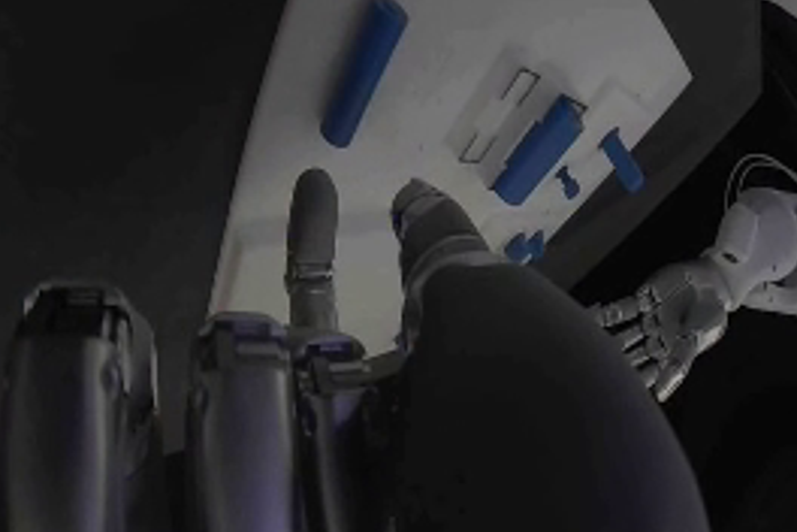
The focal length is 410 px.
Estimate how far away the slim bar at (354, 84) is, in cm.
13.3
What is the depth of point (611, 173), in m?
0.401
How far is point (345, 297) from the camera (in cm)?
27.4
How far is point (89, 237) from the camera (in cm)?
14.8
